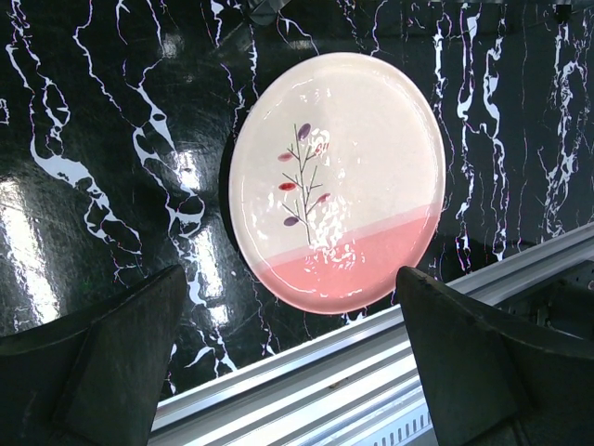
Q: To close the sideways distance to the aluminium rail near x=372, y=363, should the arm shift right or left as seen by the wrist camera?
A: right
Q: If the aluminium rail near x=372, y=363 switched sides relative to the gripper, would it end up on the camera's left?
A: yes
